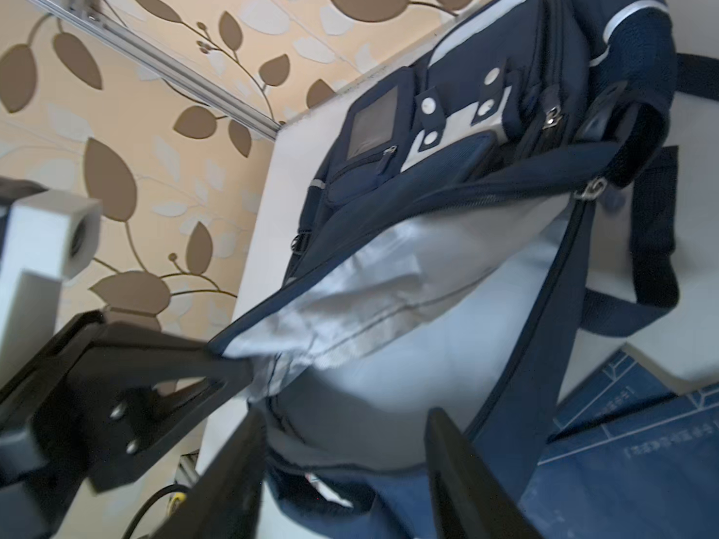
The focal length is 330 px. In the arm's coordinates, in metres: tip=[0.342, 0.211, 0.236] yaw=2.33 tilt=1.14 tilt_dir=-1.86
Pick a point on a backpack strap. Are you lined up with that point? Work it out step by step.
Backpack strap: pixel (715, 79)
Where the gripper would land, going straight down: (572, 420)
Offset right in the picture: about 0.139 m
Offset up in the picture: about 0.205 m
Picture right, in the arm's axes = (cos(yaw), sin(yaw)) = (cos(2.33), sin(2.33)) = (-0.688, 0.725)
Picture up, in the arm's axes = (-sin(yaw), cos(yaw)) = (-0.725, -0.688)
Move = offset right * picture right + offset up * picture up = 0.139 * (-0.688, 0.725) + 0.205 * (-0.725, -0.688) = (-0.244, -0.040) m
Target = tip + move = (0.342, 0.211) + (-0.244, -0.040) = (0.098, 0.171) m
Distance to move = sqrt((-0.244)^2 + (-0.040)^2) = 0.247 m
Lined up (within 0.02 m)? 0.247 >= 0.02, so no
